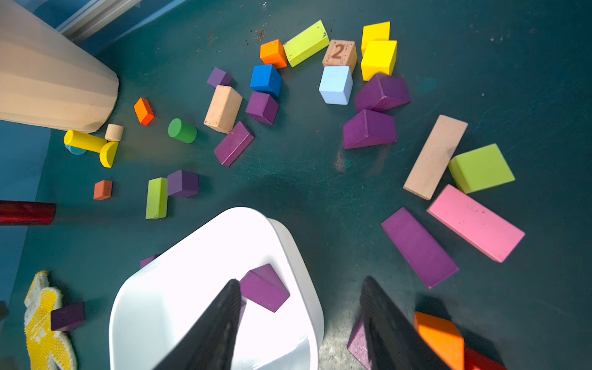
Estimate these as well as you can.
Width across the purple brick at x=428, y=258, please. (in millimetres) 29
What's the distance from my viewpoint to the purple brick at x=428, y=258 (millimetres)? 177
